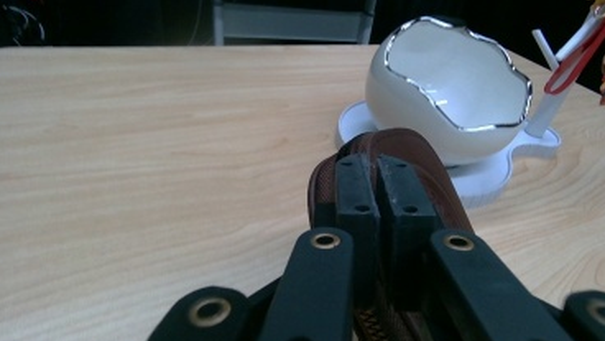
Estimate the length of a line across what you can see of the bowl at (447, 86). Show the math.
Actual span: about 12.4 cm
Edge pixels: (377, 52), (519, 130)
Apparent span = sqrt((519 - 377)^2 + (130 - 52)^2) = 162 px
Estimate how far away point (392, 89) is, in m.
0.266
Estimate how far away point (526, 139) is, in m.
0.381
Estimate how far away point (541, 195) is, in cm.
32.7
